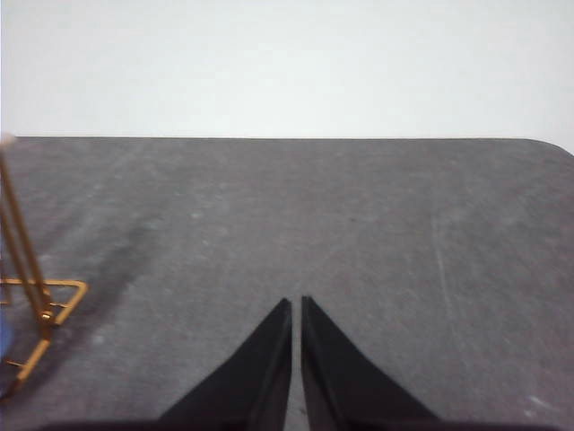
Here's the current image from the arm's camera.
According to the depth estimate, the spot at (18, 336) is 0.318 m from the camera.
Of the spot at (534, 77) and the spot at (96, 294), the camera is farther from the spot at (534, 77).
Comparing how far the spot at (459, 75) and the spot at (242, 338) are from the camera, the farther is the spot at (459, 75).
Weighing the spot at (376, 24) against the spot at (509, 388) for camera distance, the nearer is the spot at (509, 388).
